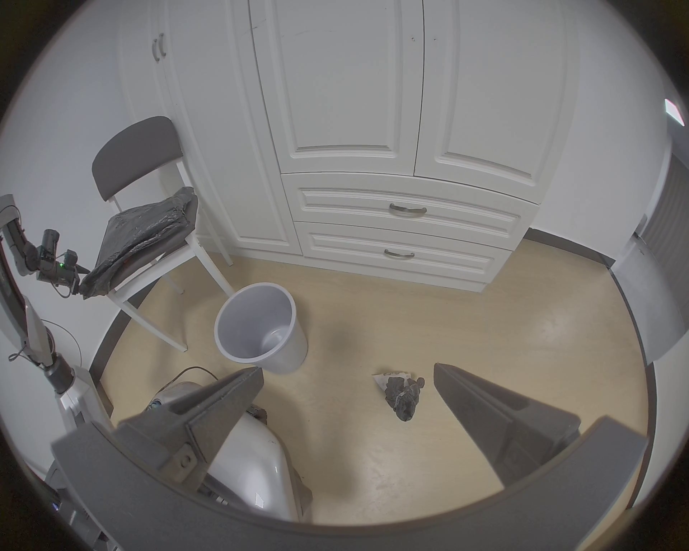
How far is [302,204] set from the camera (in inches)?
23.58

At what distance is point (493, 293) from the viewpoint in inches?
27.52

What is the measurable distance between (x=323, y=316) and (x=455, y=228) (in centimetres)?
55.1

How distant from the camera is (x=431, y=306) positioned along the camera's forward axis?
0.69 metres

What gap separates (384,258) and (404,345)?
326 mm

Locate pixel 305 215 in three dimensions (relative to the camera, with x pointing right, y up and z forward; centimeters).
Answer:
(-13.8, 21.6, 63.6)

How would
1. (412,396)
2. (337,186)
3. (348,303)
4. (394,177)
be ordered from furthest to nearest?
(348,303)
(337,186)
(394,177)
(412,396)

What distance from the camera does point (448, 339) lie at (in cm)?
59.6

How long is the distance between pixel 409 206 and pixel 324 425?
0.69 metres

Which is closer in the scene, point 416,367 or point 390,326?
point 416,367

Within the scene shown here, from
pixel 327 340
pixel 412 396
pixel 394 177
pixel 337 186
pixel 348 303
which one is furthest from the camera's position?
pixel 348 303

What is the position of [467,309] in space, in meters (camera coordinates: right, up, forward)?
(0.501, -0.137, 0.665)

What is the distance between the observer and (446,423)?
0.42 m

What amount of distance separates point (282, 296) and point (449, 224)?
54.5cm

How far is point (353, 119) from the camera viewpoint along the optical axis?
0.37 m

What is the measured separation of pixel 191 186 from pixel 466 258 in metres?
1.10

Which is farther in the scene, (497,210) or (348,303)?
(348,303)

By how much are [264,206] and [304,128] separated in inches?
13.15

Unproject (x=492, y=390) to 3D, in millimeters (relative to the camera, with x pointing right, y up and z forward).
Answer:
(57, -44, 52)

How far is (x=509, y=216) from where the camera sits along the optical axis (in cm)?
42.5

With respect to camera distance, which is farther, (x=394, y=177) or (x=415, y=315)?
(x=415, y=315)

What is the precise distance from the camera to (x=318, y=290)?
779mm

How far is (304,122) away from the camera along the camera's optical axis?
1.293 feet
